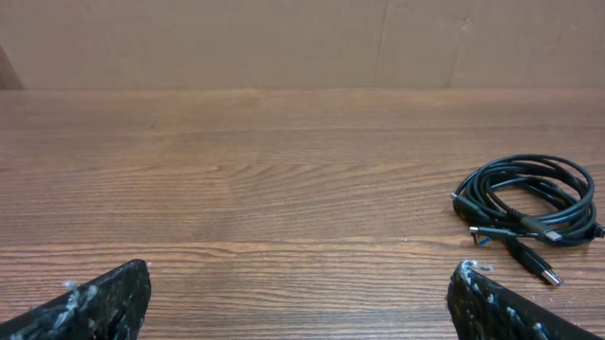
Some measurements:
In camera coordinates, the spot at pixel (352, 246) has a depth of 28 cm.
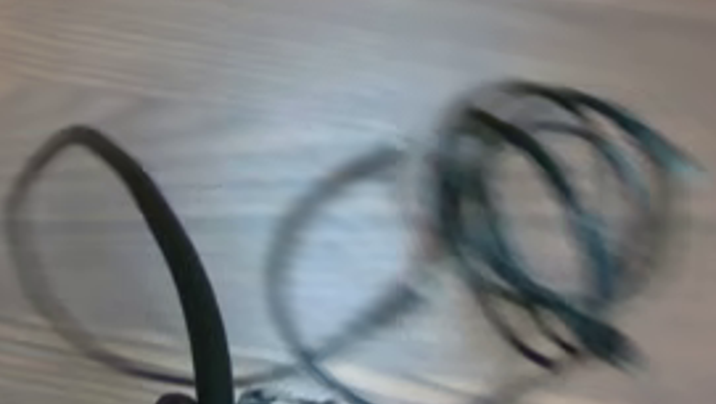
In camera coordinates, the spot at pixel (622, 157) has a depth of 50 cm.
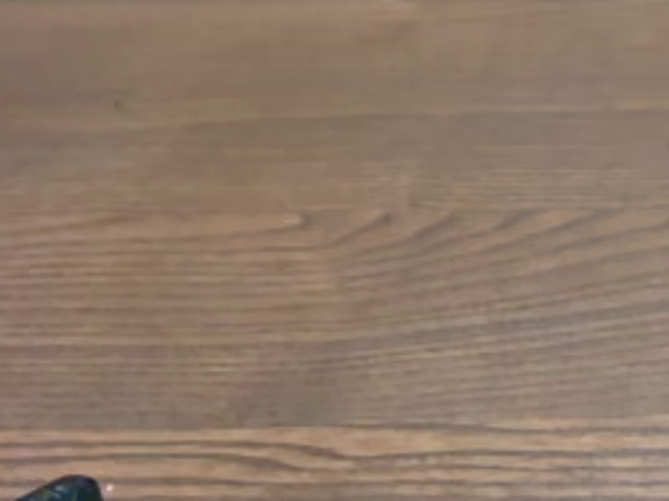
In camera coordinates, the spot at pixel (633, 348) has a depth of 30 cm.
